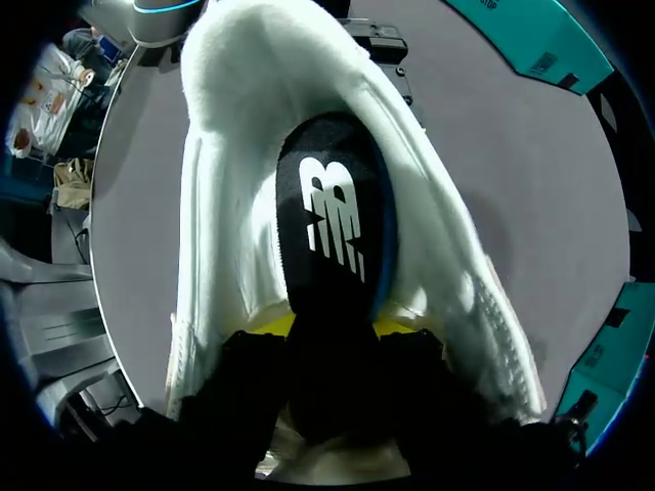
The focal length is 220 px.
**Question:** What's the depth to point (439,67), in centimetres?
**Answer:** approx. 14.0 cm

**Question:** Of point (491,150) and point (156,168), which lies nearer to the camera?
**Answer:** point (491,150)

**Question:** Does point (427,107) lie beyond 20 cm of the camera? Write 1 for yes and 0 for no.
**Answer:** 0

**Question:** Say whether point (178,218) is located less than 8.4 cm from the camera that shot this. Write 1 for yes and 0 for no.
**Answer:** 0

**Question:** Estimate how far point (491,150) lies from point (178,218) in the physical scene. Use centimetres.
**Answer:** approx. 26.7 cm

